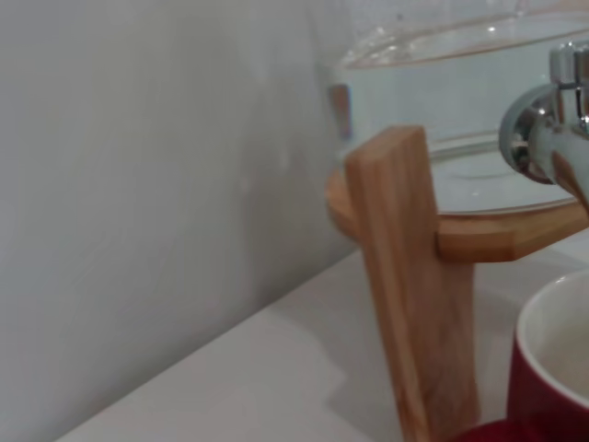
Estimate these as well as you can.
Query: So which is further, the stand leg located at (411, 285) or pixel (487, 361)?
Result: pixel (487, 361)
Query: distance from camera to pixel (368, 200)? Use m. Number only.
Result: 0.19
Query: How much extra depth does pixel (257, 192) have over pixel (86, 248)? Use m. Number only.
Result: 0.07
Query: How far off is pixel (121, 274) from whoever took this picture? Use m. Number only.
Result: 0.34
